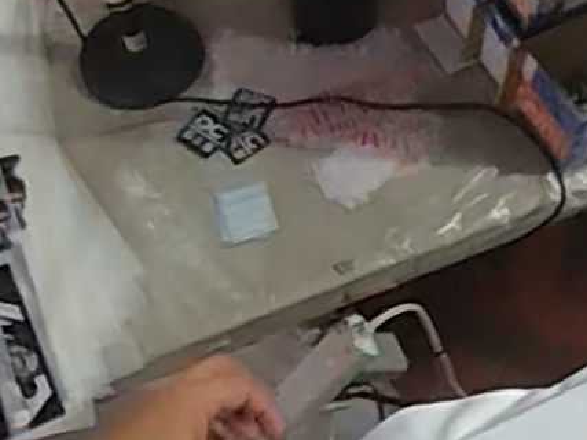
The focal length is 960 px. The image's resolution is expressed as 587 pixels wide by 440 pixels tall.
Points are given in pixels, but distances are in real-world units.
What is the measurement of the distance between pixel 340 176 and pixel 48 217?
0.24 metres

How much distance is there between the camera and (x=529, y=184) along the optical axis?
0.77 m

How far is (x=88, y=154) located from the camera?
2.713ft

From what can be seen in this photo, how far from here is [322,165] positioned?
804 millimetres

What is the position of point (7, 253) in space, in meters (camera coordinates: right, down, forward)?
(-0.225, 0.026, 0.763)

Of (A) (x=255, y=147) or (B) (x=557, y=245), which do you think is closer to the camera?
(A) (x=255, y=147)

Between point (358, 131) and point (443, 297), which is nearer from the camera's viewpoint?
point (358, 131)

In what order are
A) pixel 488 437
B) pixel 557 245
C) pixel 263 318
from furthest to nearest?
pixel 557 245
pixel 263 318
pixel 488 437

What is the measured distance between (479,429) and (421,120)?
345mm

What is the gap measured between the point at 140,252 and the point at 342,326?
0.18 m

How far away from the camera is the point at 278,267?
29.73 inches

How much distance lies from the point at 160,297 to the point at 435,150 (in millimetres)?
259

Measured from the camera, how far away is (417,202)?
2.543 feet

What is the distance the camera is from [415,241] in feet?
2.50

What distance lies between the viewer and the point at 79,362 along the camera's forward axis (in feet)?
2.35

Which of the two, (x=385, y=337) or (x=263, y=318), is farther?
(x=385, y=337)

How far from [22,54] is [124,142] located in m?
0.14

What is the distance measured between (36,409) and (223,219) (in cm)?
20.4

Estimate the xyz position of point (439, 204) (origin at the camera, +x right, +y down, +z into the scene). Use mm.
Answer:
(117, -13, 773)

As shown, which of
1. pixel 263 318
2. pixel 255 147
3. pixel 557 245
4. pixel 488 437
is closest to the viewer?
pixel 488 437

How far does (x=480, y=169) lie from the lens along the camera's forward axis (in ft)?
2.58

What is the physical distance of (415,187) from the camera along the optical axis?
0.79 m

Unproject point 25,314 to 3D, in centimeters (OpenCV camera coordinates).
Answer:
(-20.4, 7.2, 73.9)
